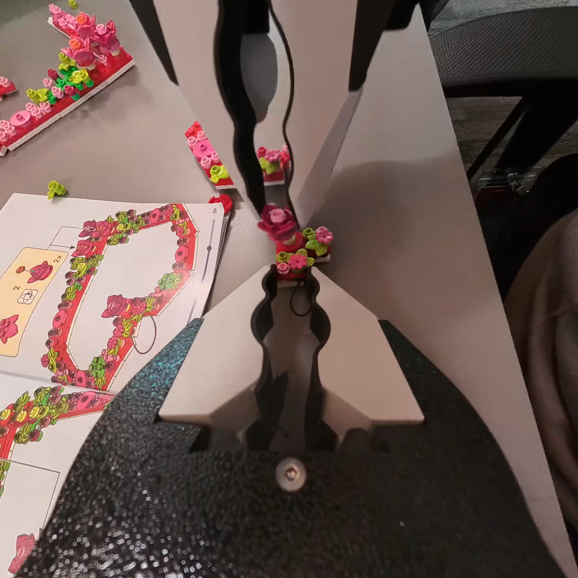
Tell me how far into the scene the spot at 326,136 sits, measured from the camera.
95 millimetres

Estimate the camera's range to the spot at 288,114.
94 millimetres

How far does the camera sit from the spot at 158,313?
152 millimetres

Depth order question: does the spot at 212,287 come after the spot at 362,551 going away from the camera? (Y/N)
Y

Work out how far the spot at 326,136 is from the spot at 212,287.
106 millimetres

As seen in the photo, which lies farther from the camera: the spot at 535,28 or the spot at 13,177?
the spot at 535,28

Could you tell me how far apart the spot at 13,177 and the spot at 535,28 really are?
461 millimetres

